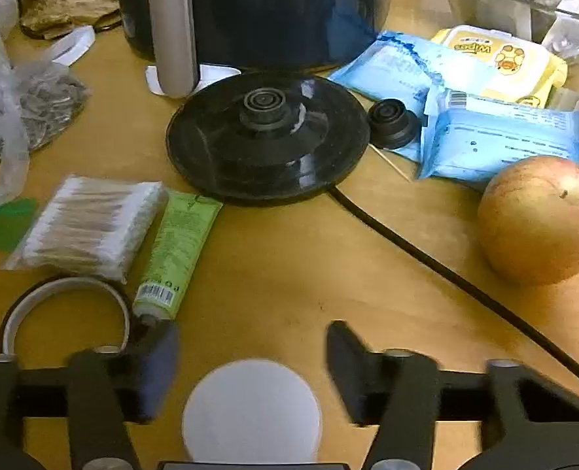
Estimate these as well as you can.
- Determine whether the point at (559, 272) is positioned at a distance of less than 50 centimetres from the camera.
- yep
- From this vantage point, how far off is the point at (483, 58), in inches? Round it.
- 14 inches.
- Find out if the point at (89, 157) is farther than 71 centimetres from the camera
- nope
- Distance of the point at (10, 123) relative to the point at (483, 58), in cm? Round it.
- Roughly 39 centimetres in a straight line.
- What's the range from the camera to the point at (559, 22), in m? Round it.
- 0.33 metres or so.
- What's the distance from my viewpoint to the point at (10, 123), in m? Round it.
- Looks like 0.36 metres.
